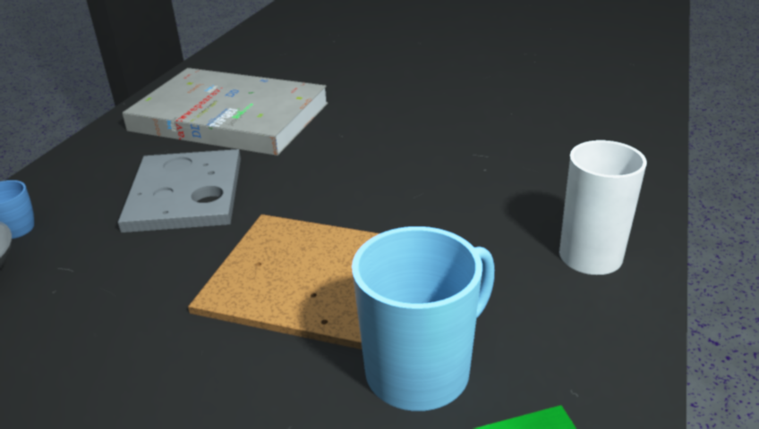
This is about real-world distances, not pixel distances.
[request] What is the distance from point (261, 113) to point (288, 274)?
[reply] 329 mm
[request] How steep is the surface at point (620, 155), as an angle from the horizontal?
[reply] 89 deg
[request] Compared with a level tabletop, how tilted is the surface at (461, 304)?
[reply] 88 deg
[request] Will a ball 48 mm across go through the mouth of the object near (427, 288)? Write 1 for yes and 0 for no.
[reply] 1
